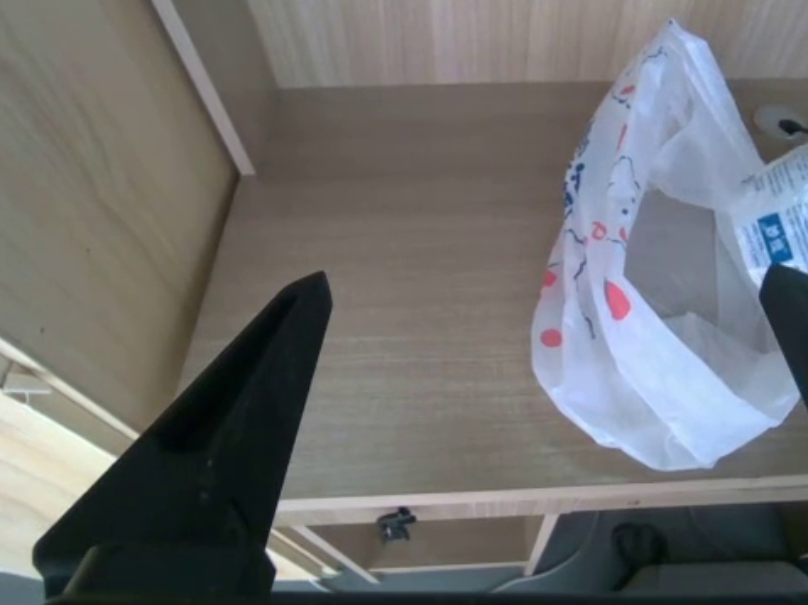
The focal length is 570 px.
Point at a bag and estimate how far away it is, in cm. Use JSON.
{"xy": [658, 362], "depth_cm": 34.1}
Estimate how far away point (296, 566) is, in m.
0.77
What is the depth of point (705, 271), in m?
0.47
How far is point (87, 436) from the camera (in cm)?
36.7
